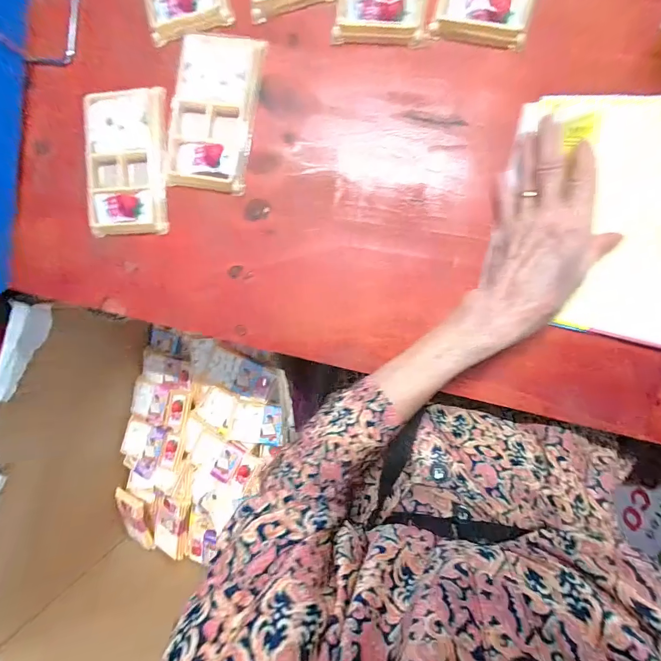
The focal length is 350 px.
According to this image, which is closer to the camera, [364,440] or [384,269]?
[364,440]

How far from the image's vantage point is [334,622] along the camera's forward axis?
18.6 cm

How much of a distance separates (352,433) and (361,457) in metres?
0.020

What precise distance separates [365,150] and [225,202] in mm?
138

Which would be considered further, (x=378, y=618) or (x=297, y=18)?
(x=297, y=18)

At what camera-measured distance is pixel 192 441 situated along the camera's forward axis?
0.677m

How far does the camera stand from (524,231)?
26.4 cm

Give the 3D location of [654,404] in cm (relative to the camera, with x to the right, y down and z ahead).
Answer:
(27.0, 6.2, 28.9)

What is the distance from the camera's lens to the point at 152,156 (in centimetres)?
33.7

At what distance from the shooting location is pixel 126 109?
34.1 cm

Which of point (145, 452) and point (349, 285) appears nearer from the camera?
point (349, 285)

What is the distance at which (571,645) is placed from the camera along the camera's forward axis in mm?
167

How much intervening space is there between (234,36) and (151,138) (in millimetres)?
122

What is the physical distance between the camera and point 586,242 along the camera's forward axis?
25.2 centimetres

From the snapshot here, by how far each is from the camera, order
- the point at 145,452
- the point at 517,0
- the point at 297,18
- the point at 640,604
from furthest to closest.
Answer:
the point at 145,452 → the point at 297,18 → the point at 517,0 → the point at 640,604

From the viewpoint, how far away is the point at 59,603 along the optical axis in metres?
0.658

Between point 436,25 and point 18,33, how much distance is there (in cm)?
41.0

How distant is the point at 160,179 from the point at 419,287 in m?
0.271

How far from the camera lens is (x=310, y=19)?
1.027 ft

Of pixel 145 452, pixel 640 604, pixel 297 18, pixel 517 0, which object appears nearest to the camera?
pixel 640 604

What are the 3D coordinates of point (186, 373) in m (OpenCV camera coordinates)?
(-0.287, 0.085, 0.689)

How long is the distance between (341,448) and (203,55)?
377 mm

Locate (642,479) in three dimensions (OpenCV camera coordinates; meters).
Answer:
(0.429, 0.204, 0.475)
